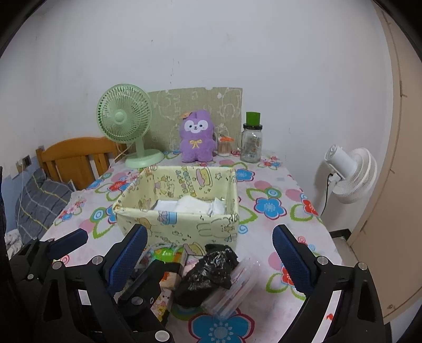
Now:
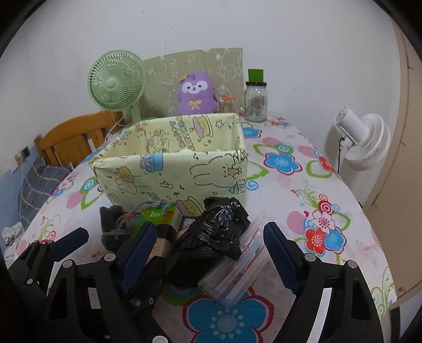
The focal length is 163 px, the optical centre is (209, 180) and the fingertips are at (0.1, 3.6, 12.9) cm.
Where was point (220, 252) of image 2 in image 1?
[216, 284]
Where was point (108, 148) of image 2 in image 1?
[124, 194]
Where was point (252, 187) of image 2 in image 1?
[242, 231]
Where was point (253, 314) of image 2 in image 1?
[239, 326]
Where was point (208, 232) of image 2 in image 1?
[208, 270]
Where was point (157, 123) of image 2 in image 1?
[165, 170]
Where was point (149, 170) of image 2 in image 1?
[165, 222]
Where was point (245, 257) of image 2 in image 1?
[234, 287]
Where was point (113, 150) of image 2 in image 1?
[128, 196]
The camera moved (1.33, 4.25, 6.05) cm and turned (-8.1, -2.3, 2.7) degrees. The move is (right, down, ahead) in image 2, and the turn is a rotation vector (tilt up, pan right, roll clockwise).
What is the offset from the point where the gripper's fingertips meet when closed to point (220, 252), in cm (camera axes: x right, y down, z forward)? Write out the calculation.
Same point in image 1: (216, 284)
Lens distortion: too large to triangulate
Depth ≈ 13.9 cm
Right of the camera ≈ 1.0 cm
Down from the camera ≈ 6.6 cm
Offset = (right, down, depth) − fingertips = (1.0, 6.6, 13.9) − (0.1, 3.6, 12.9) = (0.9, 3.0, 1.0) cm
Would the fingertips close on that exact spot? no
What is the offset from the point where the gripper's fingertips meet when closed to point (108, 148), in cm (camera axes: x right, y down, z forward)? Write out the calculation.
Same point in image 1: (124, 194)
Lens distortion: too large to triangulate
Depth ≈ 20.8 cm
Right of the camera ≈ -15.2 cm
Down from the camera ≈ -4.8 cm
Offset = (right, down, depth) − fingertips = (-15.2, -4.8, 20.8) − (0.1, 3.6, 12.9) = (-15.3, -8.4, 7.9) cm
Would the fingertips close on that exact spot? no
